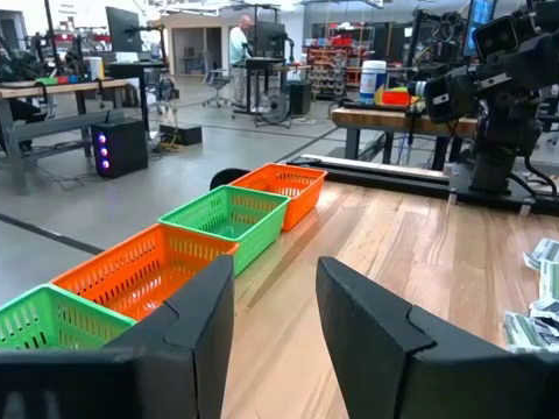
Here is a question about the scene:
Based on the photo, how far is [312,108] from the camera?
6092 mm

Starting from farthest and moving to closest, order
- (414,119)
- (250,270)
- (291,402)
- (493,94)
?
(414,119) > (493,94) > (250,270) > (291,402)

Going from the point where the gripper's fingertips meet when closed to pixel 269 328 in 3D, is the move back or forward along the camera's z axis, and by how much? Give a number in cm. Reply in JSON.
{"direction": "forward", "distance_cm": 24.8}

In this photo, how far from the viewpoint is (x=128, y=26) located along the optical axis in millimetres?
3423

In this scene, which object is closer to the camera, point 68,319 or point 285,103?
point 68,319

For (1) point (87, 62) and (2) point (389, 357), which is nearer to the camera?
(2) point (389, 357)

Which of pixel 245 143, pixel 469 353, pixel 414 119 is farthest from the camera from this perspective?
pixel 245 143

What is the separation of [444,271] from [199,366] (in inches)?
18.28

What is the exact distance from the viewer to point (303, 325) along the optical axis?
1.195 feet

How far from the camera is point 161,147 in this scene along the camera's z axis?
13.557 ft

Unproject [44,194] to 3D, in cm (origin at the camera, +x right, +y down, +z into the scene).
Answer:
(-189.0, -11.8, 287.2)

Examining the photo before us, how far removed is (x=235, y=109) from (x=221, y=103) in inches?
11.70

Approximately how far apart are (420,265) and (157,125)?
4.495m

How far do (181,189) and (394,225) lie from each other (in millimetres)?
2663

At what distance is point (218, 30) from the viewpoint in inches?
212.81

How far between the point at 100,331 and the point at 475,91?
0.529 meters

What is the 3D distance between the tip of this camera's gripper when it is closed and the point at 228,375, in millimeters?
228

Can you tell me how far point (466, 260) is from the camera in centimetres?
49.6

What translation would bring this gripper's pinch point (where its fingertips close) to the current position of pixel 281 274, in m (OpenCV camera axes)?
(0.001, 0.056, 0.338)

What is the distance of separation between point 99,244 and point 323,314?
7.606 feet

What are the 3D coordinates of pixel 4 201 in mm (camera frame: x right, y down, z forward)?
(-2124, -59, 2716)

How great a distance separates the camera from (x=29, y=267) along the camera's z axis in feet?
6.244

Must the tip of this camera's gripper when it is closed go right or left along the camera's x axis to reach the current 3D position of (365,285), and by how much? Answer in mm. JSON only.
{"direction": "right", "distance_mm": 19}

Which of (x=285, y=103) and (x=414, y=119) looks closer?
(x=414, y=119)

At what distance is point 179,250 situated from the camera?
424 mm

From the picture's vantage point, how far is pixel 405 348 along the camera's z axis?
63mm

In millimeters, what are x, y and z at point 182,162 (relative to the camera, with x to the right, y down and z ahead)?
(-997, -481, 3785)
